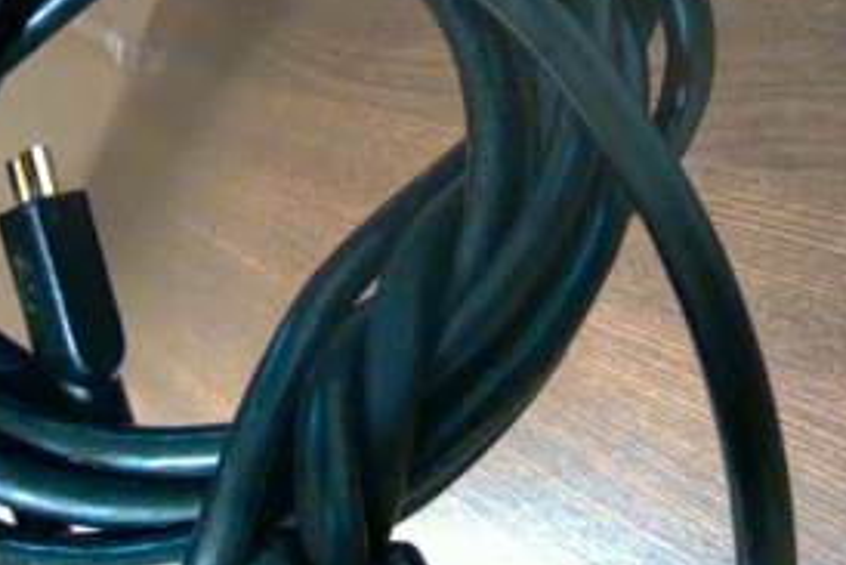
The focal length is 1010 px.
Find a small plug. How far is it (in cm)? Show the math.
Location: (50, 242)
Edges: (17, 282), (103, 257)
Span in pixels = √((103 - 17)² + (282 - 257)²) = 90 px
Actual span ≈ 1.1 cm
Distance = focal length · actual span / span in pixels = 1010 · 1.1 / 90 = 12.3 cm
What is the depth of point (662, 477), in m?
0.284
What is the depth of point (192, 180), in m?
0.658
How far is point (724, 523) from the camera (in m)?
0.264
